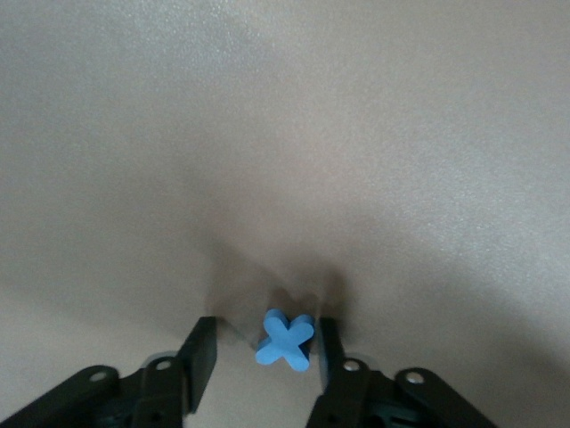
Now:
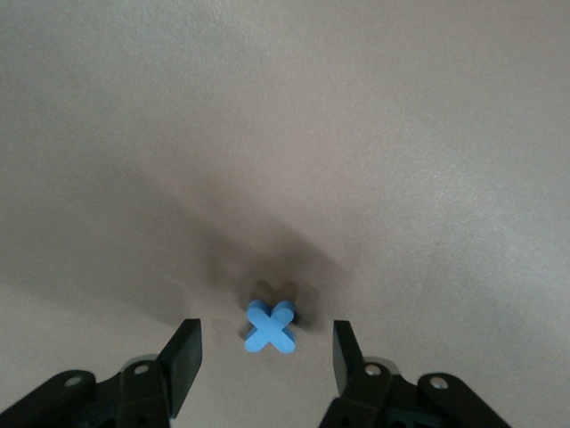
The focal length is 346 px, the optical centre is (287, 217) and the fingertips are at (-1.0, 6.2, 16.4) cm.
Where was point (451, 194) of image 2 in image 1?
[473, 196]
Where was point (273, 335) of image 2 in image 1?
[288, 349]
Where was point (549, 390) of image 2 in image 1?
out of view
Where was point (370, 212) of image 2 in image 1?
[383, 215]
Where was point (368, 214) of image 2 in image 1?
[381, 217]
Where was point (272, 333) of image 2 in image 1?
[288, 346]
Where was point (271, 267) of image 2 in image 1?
[282, 276]
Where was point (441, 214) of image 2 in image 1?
[462, 218]
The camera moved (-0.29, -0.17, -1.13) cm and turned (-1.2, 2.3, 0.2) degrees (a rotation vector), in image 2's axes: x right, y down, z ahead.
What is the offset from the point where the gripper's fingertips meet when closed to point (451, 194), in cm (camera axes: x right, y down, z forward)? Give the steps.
Match in image 1: (473, 196)
Lens distortion: small
Without the rotation = (473, 196) rotated by (1.2, -2.3, -0.2) degrees = (456, 189)
Shift in x = 456 - 451 = 5 px, too small to triangulate
Depth by eye: about 15.3 cm
Right of the camera = (x - centre x) * depth / focal length = (451 - 287) * 15.3 / 346 = 7.3 cm
Down from the camera = (y - centre y) * depth / focal length = (194 - 217) * 15.3 / 346 = -1.0 cm
From the fingertips = (right, down, depth) - fingertips = (7.3, -1.0, 15.3) - (-1.0, 6.2, 16.4) = (8.3, -7.2, -1.1) cm
Would the fingertips close on that exact spot? no
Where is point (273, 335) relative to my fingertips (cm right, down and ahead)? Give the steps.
Match in image 1: (288, 349)
Lens distortion: small
Without the rotation = (288, 349) rotated by (1.2, -2.3, -0.2) degrees = (275, 341)
Shift in y = 341 - 335 = 6 px, too small to triangulate
Depth by eye: about 16.0 cm
Right of the camera = (x - centre x) * depth / focal length = (273 - 287) * 16.0 / 346 = -0.6 cm
Down from the camera = (y - centre y) * depth / focal length = (335 - 217) * 16.0 / 346 = 5.5 cm
From the fingertips = (right, down, depth) - fingertips = (-0.6, 5.5, 16.0) - (-1.0, 6.2, 16.4) = (0.4, -0.7, -0.4) cm
Would the fingertips close on that exact spot? yes
